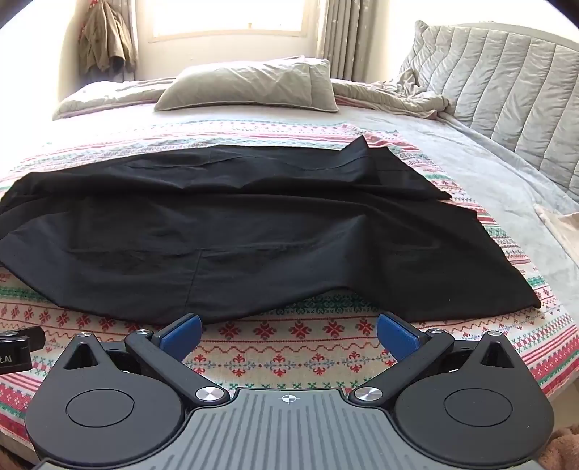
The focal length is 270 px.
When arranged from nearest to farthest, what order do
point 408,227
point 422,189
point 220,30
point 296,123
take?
1. point 408,227
2. point 422,189
3. point 296,123
4. point 220,30

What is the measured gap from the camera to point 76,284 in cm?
19.8

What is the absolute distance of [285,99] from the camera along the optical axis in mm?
815

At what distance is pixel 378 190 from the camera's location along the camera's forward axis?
1.232 ft

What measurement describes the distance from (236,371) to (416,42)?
193.7 cm

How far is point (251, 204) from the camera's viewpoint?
0.325 m

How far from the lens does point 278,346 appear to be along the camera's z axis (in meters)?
0.194

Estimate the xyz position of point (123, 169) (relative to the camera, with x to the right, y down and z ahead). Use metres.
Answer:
(-0.263, -0.127, 0.350)

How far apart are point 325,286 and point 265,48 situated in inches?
99.39

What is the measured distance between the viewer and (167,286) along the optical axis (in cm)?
21.9

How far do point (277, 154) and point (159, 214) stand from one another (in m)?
0.246

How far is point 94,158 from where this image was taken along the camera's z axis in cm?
44.5

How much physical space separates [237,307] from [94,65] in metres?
2.509

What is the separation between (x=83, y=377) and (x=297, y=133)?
0.639 meters

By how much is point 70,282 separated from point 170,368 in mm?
225

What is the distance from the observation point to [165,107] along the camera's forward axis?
78.3 cm

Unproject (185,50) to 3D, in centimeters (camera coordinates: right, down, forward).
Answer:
(-95.3, -178.3, 178.4)

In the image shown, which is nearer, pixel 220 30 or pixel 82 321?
pixel 82 321

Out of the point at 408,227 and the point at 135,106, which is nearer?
the point at 408,227

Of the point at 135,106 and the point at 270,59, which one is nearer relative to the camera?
the point at 135,106

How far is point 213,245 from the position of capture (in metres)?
0.268

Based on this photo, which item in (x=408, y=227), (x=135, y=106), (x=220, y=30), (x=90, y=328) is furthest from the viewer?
(x=220, y=30)

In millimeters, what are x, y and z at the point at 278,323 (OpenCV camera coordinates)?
(-10, 58, 209)
